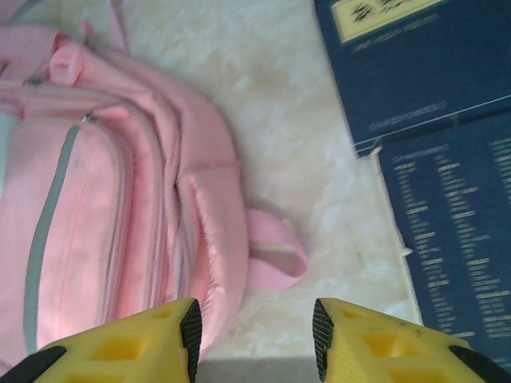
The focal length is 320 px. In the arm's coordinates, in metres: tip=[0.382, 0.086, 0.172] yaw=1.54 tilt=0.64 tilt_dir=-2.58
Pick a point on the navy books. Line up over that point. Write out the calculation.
Navy books: pixel (431, 159)
Going straight down, the gripper lands at: (336, 252)
Offset right in the picture ≈ 0.066 m
Offset up in the picture ≈ 0.065 m
Picture right, in the arm's axes = (cos(yaw), sin(yaw)) = (cos(1.54), sin(1.54)) = (0.031, 1.000)
Picture up, in the arm's axes = (-sin(yaw), cos(yaw)) = (-1.000, 0.031)
Move = offset right × picture right + offset up × picture up = 0.066 × (0.031, 1.000) + 0.065 × (-1.000, 0.031) = (-0.063, 0.068) m
Target = tip + move = (0.382, 0.086) + (-0.063, 0.068) = (0.319, 0.154) m
Distance to move = √((-0.063)² + 0.068²) = 0.093 m
Lined up already (within 0.02 m)? 0.093 ≥ 0.02, so no
